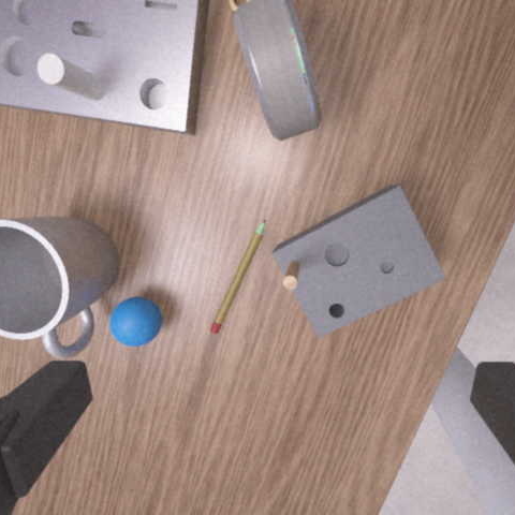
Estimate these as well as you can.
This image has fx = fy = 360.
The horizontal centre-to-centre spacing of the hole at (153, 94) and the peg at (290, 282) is 17 cm.
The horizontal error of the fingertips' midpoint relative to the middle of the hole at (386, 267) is 6 cm.
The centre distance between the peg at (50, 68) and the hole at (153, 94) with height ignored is 5 cm.
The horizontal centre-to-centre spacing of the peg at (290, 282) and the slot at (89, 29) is 23 cm.
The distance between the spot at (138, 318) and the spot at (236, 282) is 8 cm.
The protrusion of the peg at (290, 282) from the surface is 5 cm.
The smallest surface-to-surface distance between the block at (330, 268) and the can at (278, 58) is 6 cm.
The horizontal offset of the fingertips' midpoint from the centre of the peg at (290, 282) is 1 cm.
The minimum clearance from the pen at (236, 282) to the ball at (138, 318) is 4 cm.
